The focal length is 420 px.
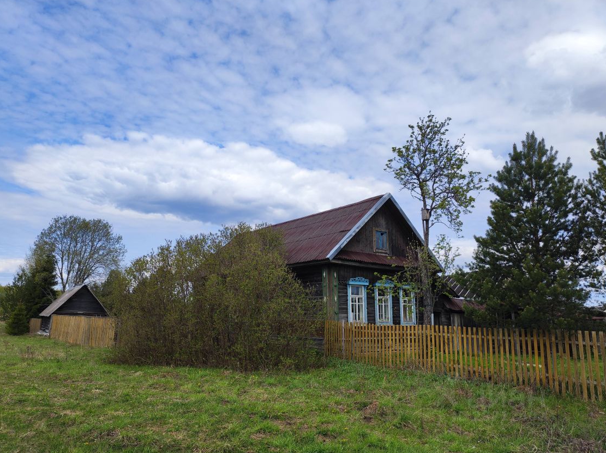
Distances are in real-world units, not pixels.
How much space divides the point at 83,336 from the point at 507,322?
2010 centimetres

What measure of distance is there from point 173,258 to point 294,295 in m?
3.82

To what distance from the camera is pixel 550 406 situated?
7614 millimetres

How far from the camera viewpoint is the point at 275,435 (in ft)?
18.4

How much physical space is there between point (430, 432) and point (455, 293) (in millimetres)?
16942

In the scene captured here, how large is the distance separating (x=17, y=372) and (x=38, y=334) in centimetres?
2285

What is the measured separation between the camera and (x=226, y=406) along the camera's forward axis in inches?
274

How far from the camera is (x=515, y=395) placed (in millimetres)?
8322

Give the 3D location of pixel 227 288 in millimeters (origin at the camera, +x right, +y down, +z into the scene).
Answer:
(-2116, 1756, 11821)

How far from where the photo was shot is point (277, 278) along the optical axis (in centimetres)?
1170

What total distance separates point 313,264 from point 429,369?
6.39 m

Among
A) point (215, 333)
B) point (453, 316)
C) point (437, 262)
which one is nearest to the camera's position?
point (215, 333)

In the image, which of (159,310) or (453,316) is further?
(453,316)

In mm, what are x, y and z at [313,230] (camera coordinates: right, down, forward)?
(506, 186, 19371)

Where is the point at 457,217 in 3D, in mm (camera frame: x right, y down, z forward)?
(5740, -335, 15525)

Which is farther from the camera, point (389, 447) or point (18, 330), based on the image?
point (18, 330)

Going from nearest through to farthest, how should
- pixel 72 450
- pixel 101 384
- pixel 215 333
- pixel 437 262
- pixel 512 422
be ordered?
pixel 72 450 < pixel 512 422 < pixel 101 384 < pixel 215 333 < pixel 437 262

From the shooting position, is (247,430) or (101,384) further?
(101,384)

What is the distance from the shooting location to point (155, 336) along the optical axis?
12363 millimetres

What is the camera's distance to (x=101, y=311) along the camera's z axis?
3152cm

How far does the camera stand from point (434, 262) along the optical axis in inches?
663

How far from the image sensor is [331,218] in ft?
64.5

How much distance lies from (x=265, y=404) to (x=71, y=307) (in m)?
27.4
